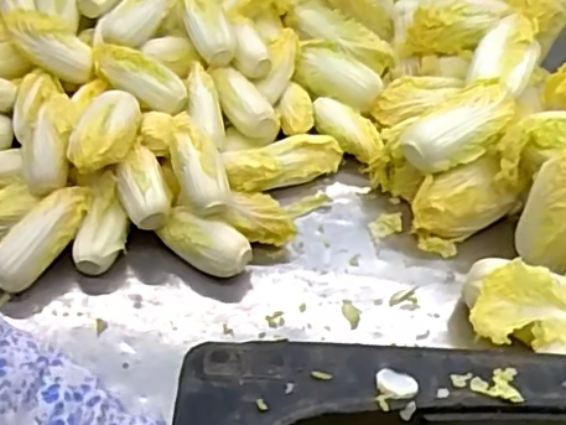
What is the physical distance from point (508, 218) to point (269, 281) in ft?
0.945

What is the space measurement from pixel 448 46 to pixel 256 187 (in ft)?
1.136

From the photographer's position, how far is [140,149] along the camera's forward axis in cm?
74.4

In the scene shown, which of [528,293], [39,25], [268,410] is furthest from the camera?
[39,25]

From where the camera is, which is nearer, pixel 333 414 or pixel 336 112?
pixel 333 414

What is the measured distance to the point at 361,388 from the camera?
18.74 inches

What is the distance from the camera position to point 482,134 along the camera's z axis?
0.752 meters

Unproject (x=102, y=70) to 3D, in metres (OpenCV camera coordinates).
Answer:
(-0.203, -0.160, 0.790)

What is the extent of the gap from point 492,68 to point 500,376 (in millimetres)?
463

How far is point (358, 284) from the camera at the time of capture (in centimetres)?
73.3

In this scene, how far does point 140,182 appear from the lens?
0.717m

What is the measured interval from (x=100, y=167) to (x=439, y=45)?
455 millimetres

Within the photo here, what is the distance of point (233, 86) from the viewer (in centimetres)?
82.2

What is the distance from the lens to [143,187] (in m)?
0.713

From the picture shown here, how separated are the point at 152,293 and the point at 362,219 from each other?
248 mm

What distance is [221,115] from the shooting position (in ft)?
2.626

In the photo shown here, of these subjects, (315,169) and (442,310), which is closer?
(442,310)

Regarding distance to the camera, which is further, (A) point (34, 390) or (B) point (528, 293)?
(B) point (528, 293)

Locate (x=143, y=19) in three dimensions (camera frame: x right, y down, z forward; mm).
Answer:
(-164, -227, 827)

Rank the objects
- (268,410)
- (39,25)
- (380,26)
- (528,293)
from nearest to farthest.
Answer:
(268,410) → (528,293) → (39,25) → (380,26)

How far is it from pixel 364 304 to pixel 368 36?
392 mm

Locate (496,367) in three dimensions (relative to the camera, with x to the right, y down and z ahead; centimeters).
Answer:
(14.9, 10.8, 49.9)

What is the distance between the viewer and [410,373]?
48.6cm
